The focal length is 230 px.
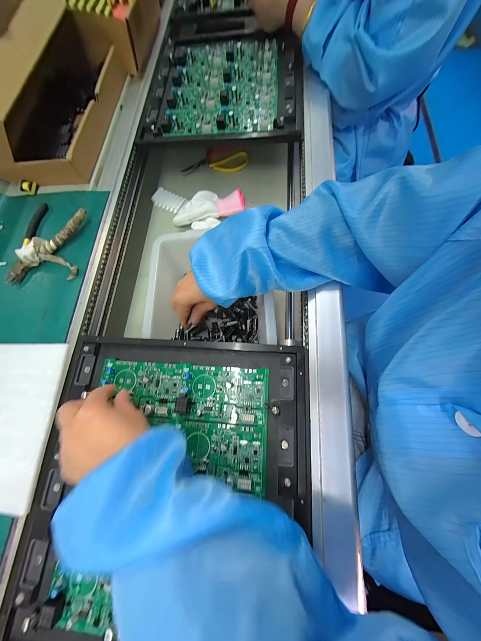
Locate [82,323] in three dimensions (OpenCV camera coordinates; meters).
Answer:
(-0.239, 0.004, 0.343)

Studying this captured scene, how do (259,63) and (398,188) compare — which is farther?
(259,63)

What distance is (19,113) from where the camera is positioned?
450 millimetres

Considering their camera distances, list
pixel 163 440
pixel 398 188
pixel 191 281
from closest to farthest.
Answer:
1. pixel 163 440
2. pixel 398 188
3. pixel 191 281

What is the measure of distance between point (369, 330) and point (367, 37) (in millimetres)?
456

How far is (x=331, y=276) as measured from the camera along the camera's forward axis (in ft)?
0.980

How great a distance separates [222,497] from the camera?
18.3 centimetres

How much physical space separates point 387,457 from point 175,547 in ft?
0.679

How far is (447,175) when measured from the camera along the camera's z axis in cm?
19.9

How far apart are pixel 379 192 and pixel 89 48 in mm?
653

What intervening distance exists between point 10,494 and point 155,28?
92.0 centimetres

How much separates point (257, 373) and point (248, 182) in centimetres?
46.8

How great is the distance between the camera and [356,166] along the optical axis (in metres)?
0.576

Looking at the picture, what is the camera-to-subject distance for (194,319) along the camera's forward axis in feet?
1.196

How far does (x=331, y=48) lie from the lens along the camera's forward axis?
395mm

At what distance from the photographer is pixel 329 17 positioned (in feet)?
1.188

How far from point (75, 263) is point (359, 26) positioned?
58.9 cm

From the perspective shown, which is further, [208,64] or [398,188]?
[208,64]

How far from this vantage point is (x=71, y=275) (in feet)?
1.164

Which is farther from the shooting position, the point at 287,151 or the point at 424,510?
the point at 287,151

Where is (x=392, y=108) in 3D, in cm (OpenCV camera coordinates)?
(32.0, -44.7, 47.7)

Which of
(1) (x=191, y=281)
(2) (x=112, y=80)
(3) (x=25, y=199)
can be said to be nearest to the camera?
(1) (x=191, y=281)

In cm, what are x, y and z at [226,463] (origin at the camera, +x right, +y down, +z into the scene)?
(-1.7, 17.1, 27.1)
